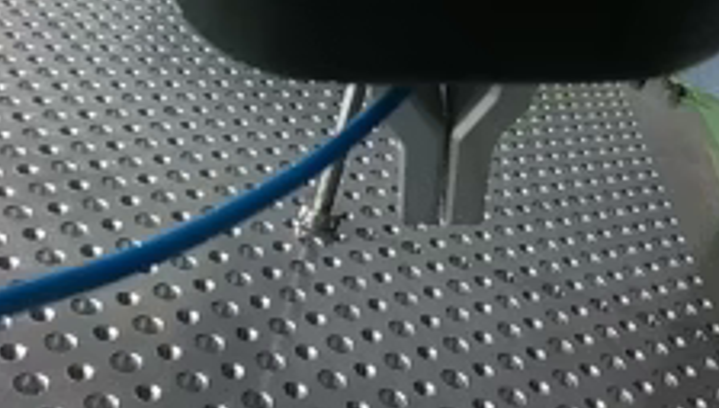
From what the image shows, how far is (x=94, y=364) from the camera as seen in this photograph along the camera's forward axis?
28.4 cm

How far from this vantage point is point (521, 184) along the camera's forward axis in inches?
19.16

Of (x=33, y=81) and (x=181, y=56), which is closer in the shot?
(x=33, y=81)

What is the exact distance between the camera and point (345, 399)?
30.2cm

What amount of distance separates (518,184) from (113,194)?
20.8 centimetres

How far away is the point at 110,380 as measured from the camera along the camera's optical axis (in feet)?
0.920

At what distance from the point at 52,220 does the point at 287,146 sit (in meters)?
0.134

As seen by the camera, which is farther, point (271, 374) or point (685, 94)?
point (685, 94)

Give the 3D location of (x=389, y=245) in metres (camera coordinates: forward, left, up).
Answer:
(0.394, -0.012, -0.017)

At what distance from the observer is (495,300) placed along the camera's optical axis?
0.379 m

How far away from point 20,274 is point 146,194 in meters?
0.074

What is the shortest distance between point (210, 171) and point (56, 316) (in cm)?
12.3

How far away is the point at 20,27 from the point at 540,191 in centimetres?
27.2

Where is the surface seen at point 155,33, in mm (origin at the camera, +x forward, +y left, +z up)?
(530, 111, 93)

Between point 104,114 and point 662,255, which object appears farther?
point 662,255

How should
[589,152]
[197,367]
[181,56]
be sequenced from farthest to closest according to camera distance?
[589,152]
[181,56]
[197,367]

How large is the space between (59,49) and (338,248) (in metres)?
0.193

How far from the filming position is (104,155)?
0.395 meters

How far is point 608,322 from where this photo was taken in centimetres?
38.8

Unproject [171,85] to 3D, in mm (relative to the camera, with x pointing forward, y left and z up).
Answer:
(480, 93, 59)

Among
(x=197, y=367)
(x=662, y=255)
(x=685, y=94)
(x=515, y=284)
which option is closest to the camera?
(x=197, y=367)

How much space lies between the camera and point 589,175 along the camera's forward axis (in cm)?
52.4

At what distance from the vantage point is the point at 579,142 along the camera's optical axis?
22.25 inches
